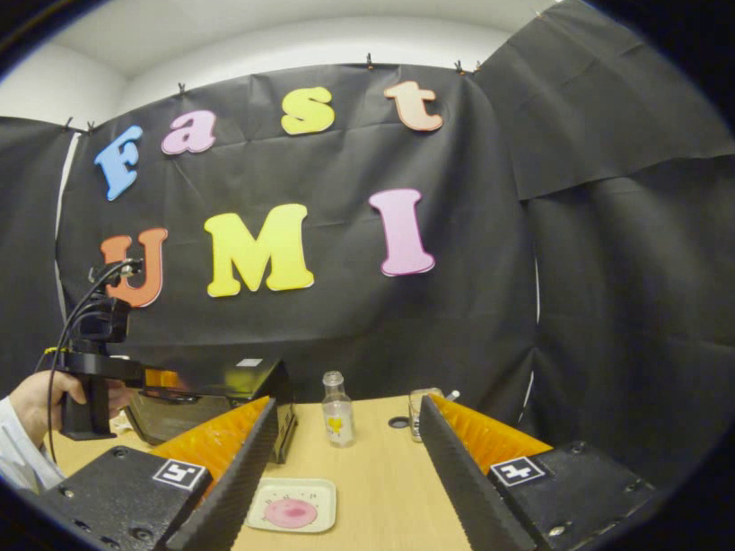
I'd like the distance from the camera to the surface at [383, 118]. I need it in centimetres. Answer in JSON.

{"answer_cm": 89.9}

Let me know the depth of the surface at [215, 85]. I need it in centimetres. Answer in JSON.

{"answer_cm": 81.2}

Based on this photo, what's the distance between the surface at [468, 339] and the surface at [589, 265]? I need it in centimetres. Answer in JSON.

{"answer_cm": 45.9}

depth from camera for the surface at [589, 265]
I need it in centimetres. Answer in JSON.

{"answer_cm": 61.6}

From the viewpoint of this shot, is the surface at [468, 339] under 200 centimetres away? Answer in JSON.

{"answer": true}

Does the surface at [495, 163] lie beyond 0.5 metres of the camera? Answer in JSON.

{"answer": true}

